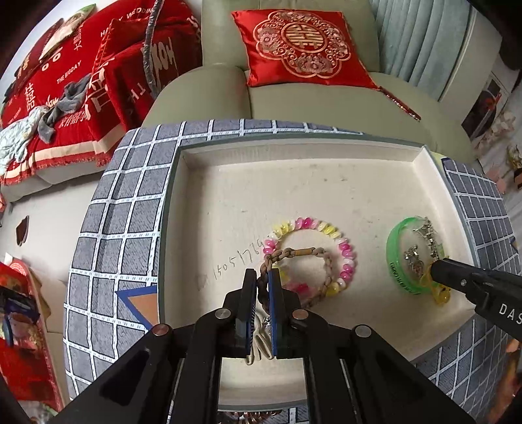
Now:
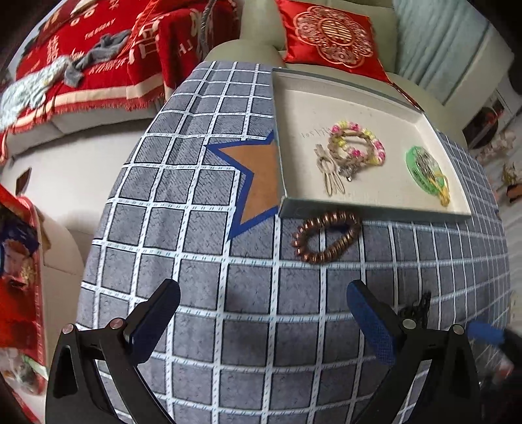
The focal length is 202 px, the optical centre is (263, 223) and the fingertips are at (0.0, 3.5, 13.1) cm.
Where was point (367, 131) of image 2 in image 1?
[327, 226]
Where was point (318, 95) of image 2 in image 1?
[260, 163]
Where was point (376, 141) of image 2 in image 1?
[341, 242]
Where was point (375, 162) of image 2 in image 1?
[333, 292]
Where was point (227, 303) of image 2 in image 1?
out of view
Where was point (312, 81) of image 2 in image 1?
[245, 148]
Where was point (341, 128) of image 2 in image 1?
[278, 239]
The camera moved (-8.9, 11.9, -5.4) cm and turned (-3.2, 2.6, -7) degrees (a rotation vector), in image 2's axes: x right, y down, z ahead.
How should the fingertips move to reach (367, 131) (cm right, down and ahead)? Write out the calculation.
Same point in image 1: (327, 226)
Lens distortion: too large to triangulate
Depth by eye ≈ 21.4 cm
Right of the camera ≈ 13.3 cm
Down from the camera ≈ -11.8 cm
Offset = (right, down, depth) − fingertips = (13.3, -11.8, 21.4) − (0.0, 3.5, 13.1) = (13.3, -15.3, 8.3) cm
Is that point where the fingertips would close? no
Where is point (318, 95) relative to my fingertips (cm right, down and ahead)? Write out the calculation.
Same point in image 1: (260, 163)
Lens distortion: too large to triangulate
Depth by eye ≈ 24.9 cm
Right of the camera ≈ 8.2 cm
Down from the camera ≈ -19.1 cm
Offset = (right, down, depth) − fingertips = (8.2, -19.1, 24.9) − (0.0, 3.5, 13.1) = (8.2, -22.6, 11.8) cm
Is that point where the fingertips would close? no
